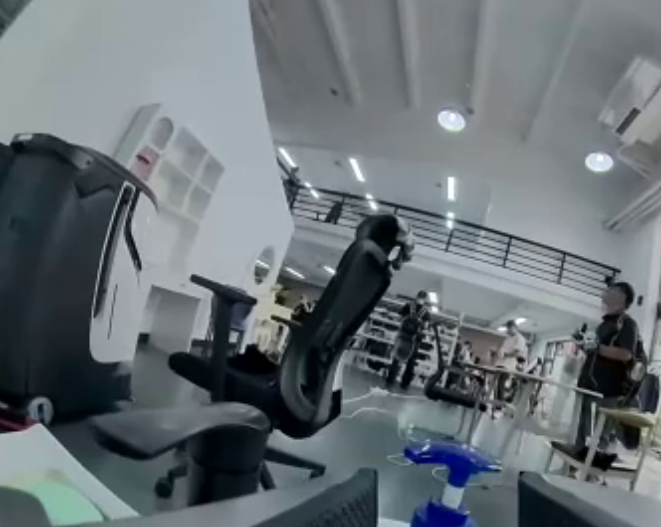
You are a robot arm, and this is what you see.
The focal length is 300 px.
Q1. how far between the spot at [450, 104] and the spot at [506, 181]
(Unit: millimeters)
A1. 2188 mm.

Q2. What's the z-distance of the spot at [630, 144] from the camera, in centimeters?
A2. 342.5 cm.

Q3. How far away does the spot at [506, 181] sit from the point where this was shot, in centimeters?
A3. 593.4 cm.

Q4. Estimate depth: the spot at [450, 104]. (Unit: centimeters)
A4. 629.7 cm.

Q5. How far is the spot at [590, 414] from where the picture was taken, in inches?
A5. 44.1 in.

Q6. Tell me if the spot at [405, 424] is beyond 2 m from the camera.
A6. Yes.

